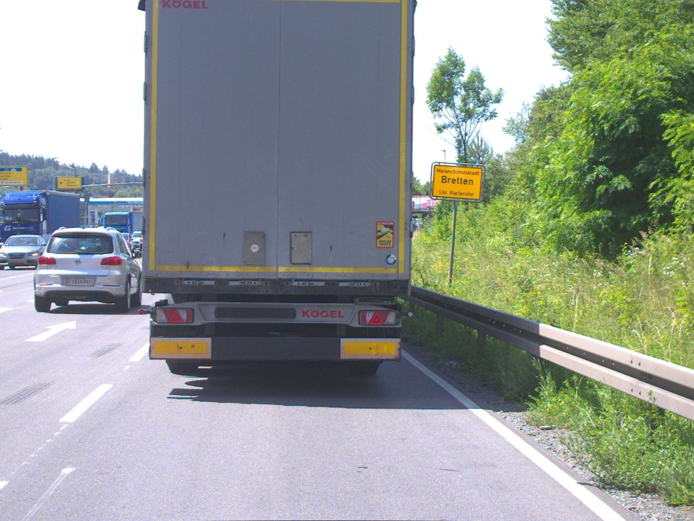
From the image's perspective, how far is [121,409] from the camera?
44.0ft

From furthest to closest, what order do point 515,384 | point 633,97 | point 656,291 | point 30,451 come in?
point 633,97, point 656,291, point 515,384, point 30,451

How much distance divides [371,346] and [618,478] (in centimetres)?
489

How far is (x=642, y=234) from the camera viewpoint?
94.1ft

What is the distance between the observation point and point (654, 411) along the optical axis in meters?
10.2

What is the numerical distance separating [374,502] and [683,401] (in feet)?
6.66

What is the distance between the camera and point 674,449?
9.32 meters

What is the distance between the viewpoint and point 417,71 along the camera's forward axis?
13804 mm

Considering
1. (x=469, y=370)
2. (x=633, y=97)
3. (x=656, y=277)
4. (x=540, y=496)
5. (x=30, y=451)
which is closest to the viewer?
(x=540, y=496)

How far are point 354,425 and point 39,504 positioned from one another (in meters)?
4.14

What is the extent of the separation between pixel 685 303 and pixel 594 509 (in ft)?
34.2

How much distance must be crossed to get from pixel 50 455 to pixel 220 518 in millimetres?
2652

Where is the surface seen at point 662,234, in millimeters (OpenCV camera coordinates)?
(5900, -484, 27913)

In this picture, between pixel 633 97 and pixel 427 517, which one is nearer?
pixel 427 517

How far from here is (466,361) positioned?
735 inches

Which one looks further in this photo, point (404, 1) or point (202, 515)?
point (404, 1)

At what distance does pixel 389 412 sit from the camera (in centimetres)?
1336

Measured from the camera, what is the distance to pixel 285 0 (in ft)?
45.3

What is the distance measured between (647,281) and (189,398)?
11.8 metres

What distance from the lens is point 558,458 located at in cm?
1062

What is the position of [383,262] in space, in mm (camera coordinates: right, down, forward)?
(337, 23, 13861)

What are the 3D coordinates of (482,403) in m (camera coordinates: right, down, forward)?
(1.29, 1.35, 14.11)

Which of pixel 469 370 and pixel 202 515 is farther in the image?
pixel 469 370
